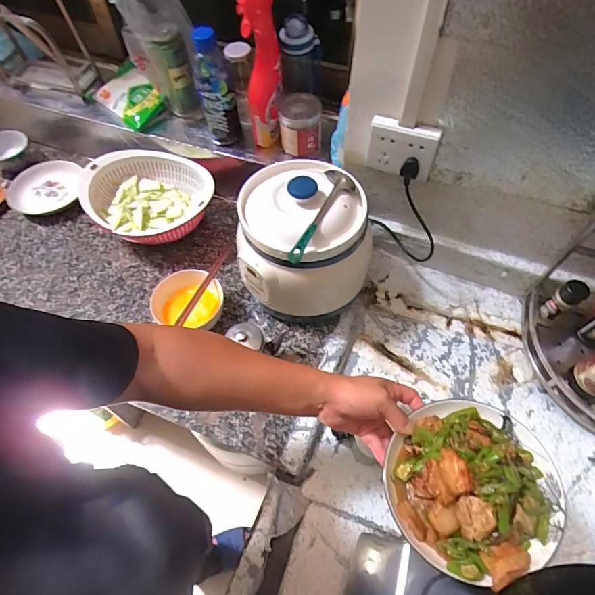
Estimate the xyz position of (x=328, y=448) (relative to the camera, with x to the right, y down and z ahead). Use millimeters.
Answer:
(51, 244, 653)

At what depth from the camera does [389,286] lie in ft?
2.670

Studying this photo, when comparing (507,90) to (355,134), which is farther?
(355,134)

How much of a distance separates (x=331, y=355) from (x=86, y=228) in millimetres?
593

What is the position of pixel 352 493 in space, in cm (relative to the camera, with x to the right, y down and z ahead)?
(8.4, 30.0, 61.8)

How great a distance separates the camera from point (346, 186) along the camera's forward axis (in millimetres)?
641

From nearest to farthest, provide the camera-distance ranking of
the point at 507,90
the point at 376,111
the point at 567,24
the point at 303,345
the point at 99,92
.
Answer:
the point at 567,24, the point at 507,90, the point at 376,111, the point at 303,345, the point at 99,92

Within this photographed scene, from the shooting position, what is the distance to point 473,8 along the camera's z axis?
48.1 centimetres

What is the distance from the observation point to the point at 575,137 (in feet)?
1.806

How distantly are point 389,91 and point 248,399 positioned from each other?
47.9cm

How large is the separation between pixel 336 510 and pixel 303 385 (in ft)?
0.860

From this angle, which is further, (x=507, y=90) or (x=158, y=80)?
(x=158, y=80)

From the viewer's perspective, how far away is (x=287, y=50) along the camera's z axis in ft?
2.382

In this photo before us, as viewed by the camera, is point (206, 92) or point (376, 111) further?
point (206, 92)

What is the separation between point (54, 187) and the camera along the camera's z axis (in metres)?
0.913

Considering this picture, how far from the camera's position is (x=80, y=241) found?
2.818 feet

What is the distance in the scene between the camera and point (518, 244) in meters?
0.724

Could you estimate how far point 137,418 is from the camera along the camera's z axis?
4.522 ft

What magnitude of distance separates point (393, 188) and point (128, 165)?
570 mm

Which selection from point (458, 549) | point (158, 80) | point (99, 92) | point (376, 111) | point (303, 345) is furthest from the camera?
point (99, 92)

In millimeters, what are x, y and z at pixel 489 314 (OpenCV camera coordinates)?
(370, 33, 781)

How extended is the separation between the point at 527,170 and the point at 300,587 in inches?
26.83

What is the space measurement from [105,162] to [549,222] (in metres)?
0.855
